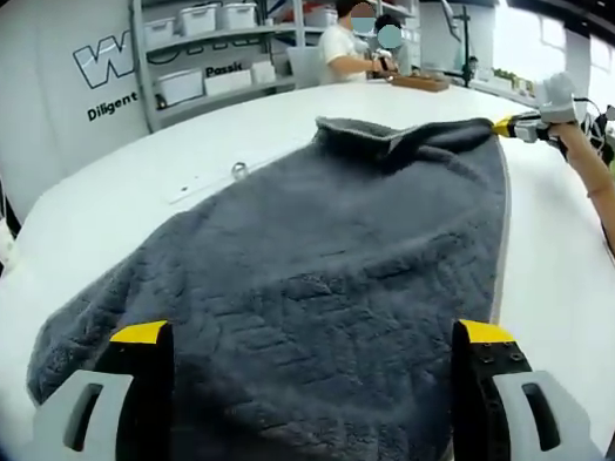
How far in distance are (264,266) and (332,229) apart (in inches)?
2.86

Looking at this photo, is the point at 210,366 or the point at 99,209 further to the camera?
the point at 99,209

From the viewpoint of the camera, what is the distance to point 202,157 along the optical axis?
428mm

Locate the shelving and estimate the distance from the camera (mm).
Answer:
(223, 29), 1526 mm

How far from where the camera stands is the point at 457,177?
27.3 cm

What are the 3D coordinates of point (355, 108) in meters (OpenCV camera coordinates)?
(0.134, -0.342, 0.633)

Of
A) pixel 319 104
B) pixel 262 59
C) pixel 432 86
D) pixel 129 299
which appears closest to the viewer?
pixel 129 299

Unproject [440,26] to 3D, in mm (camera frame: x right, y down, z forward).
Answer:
(2611, -3940, 3088)

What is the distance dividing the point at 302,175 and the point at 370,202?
0.101 m

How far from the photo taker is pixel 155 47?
3.930ft

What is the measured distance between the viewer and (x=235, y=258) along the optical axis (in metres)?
0.208

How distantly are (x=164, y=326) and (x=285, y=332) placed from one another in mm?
78

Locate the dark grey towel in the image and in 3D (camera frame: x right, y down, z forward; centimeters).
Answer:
(306, 287), at (-0.1, 4.2, 18.0)

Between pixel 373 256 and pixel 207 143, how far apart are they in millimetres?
454

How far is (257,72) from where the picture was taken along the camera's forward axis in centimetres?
211.6

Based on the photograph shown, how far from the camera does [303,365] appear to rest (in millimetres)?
133

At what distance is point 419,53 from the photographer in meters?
3.600

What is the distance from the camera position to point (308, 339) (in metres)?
0.148

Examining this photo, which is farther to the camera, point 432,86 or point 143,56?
point 143,56

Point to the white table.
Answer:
(107, 205)
